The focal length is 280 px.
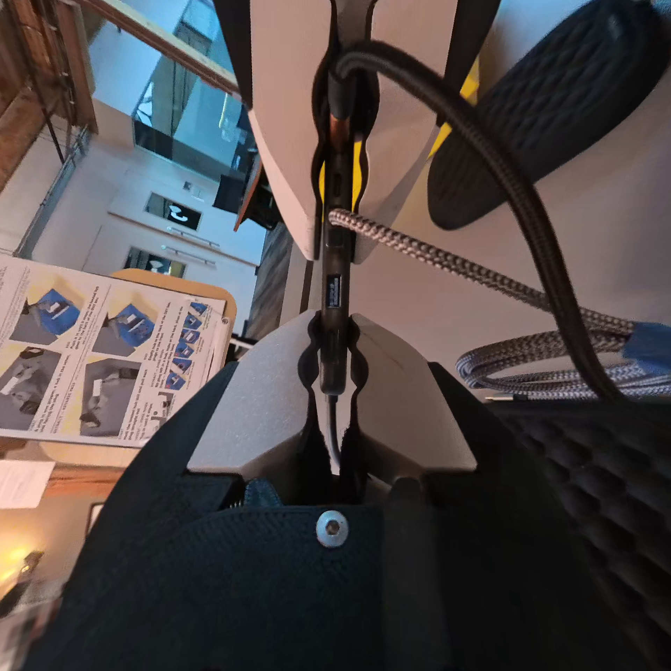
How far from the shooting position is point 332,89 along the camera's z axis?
0.09 meters

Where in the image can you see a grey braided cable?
[454,261]

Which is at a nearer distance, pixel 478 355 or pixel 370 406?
pixel 370 406

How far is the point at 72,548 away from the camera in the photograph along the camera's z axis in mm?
4533

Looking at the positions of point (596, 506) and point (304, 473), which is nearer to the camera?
point (304, 473)

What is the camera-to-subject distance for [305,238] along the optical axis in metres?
0.12

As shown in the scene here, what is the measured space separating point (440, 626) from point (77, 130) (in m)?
6.71

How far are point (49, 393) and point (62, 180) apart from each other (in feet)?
17.60

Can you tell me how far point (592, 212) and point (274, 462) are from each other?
256mm

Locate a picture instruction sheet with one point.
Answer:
(109, 355)

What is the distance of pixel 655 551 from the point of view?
0.400ft

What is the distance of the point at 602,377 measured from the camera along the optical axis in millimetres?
77

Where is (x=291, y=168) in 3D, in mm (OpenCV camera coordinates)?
(-16, -61, 103)

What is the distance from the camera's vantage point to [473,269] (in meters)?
0.09

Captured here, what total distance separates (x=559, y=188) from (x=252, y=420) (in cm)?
27.6

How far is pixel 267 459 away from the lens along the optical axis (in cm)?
6.5

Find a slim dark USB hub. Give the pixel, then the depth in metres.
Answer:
(333, 290), 0.115 metres

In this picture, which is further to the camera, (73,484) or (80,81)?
(80,81)

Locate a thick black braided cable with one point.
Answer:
[508, 188]

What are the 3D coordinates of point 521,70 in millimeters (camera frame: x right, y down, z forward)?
(166, -236, 250)

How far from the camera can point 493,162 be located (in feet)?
0.22
